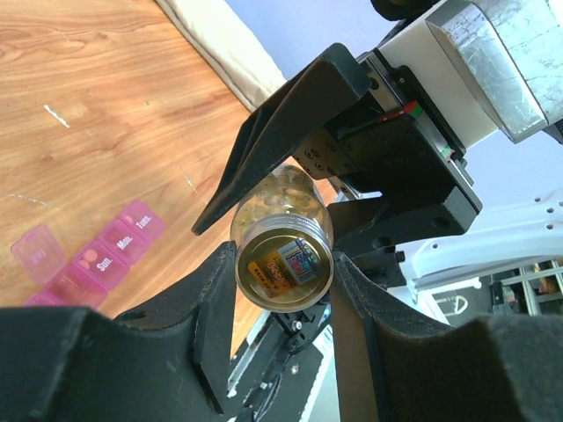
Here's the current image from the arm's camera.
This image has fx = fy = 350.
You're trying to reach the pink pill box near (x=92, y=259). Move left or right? Left.
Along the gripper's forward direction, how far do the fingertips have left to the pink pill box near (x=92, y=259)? That'd be 6.4 cm.
